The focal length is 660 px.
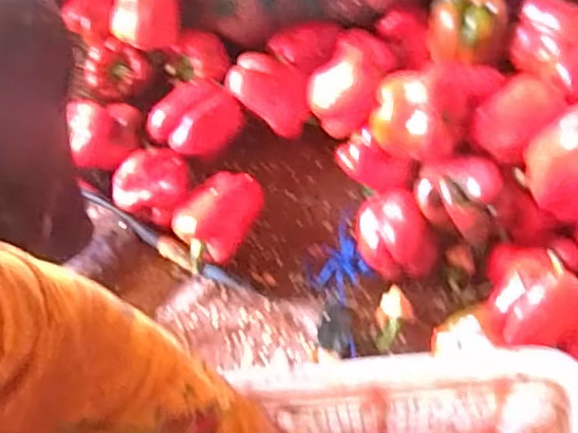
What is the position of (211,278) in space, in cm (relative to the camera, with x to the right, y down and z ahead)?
(-9.3, 7.3, 79.1)

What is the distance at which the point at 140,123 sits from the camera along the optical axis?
33.62 inches

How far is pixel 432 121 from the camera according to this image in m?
0.740

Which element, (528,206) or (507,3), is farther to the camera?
(507,3)

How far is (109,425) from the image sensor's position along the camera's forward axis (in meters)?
0.334

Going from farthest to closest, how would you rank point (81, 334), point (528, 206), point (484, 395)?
point (528, 206)
point (484, 395)
point (81, 334)

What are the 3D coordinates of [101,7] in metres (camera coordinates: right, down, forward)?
(-0.247, -0.277, 0.864)

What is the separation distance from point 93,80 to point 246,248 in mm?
308

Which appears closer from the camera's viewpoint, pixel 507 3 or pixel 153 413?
pixel 153 413

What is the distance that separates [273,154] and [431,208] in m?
0.246

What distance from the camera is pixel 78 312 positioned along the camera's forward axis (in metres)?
0.313

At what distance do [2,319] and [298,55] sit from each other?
721mm

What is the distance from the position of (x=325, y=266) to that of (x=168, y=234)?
195 millimetres

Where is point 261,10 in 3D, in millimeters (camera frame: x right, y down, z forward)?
(-37, -280, 881)

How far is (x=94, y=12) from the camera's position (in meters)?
0.868

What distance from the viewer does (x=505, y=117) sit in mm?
744

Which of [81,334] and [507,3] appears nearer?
[81,334]

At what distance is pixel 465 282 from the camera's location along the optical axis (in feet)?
2.617

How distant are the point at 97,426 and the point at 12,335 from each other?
0.080 metres

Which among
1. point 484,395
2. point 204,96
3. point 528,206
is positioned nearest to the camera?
point 484,395

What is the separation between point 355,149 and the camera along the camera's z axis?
82.0 cm

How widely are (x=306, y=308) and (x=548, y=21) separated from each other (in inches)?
18.84

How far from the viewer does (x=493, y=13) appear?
0.841 metres
